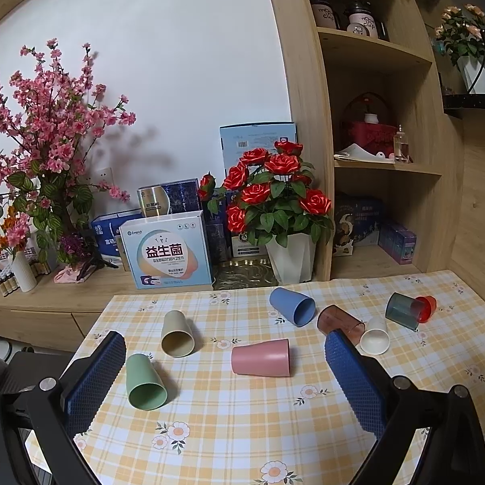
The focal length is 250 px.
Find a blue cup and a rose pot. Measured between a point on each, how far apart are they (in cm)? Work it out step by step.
Blue cup: pixel (295, 306), depth ≈ 51.4 cm
Rose pot: pixel (293, 262), depth ≈ 68.6 cm
Gap across the image ≈ 10.1 cm
Depth gap = 68.6 - 51.4 = 17.2 cm
Distance = sqrt(gap across the image^2 + depth gap^2) = sqrt(10.1^2 + 17.2^2) = 19.9 cm
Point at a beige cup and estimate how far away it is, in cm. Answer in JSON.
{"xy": [177, 340], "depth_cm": 52.4}
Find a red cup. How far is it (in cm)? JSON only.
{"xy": [429, 302], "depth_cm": 42.9}
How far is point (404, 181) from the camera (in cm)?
72.4
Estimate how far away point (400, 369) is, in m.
0.364
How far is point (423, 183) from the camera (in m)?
0.609
